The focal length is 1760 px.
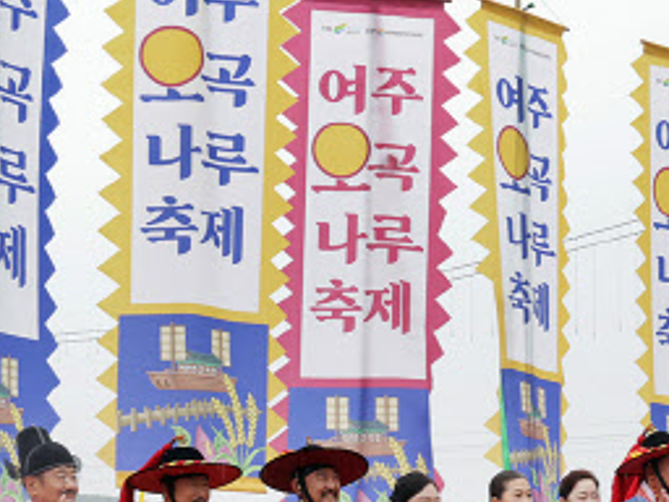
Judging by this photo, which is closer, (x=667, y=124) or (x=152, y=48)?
(x=152, y=48)

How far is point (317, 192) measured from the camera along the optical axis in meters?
8.93

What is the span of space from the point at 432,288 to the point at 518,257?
2.79 feet

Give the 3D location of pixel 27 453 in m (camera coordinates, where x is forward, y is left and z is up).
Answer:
(6.44, 1.12, -0.74)

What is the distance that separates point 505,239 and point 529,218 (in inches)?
10.4

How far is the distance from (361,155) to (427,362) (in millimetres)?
1105

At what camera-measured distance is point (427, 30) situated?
30.6 ft

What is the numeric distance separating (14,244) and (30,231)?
11cm

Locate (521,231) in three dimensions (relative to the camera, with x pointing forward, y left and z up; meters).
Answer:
(9.80, -1.04, 0.11)

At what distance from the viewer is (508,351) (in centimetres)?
951

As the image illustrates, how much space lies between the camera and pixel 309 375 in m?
8.71

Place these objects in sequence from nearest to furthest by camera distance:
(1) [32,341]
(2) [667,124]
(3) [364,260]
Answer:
(1) [32,341] → (3) [364,260] → (2) [667,124]

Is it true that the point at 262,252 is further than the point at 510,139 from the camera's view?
No

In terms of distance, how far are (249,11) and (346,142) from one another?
932mm

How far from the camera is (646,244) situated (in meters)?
10.8

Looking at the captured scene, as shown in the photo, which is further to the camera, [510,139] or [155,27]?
[510,139]

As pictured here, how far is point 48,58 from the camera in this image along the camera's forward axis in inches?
308

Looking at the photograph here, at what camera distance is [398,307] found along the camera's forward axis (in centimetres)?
896

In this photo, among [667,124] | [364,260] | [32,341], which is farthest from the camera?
[667,124]

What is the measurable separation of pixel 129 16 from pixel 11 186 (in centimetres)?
113

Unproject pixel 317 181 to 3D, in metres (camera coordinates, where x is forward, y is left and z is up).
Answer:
(8.94, 0.09, 0.35)

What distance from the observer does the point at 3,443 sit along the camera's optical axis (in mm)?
7188

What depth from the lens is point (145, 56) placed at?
26.9ft
